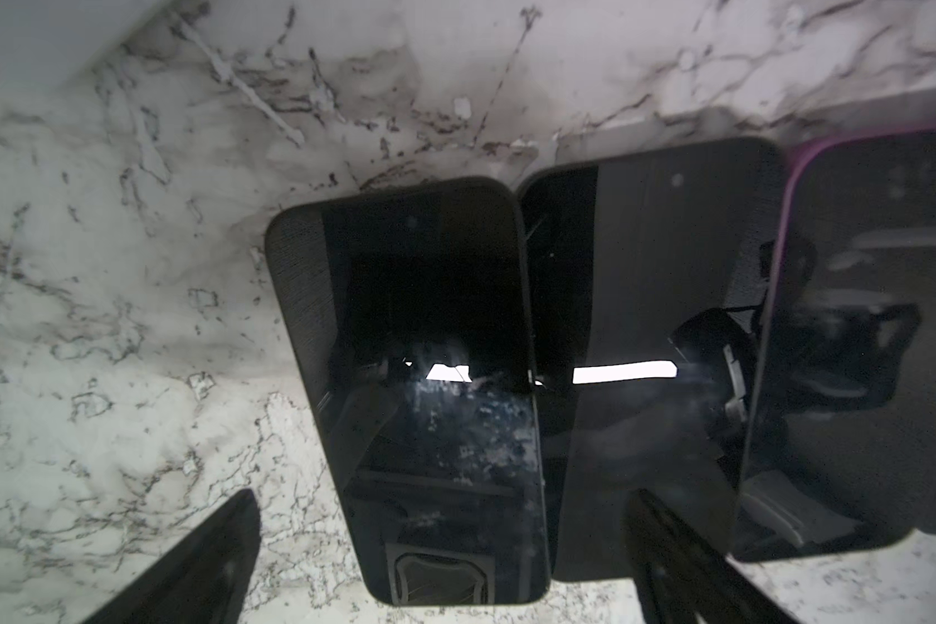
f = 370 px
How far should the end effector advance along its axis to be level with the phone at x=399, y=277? approximately 3.3 cm
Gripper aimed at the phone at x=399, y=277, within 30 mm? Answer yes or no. no
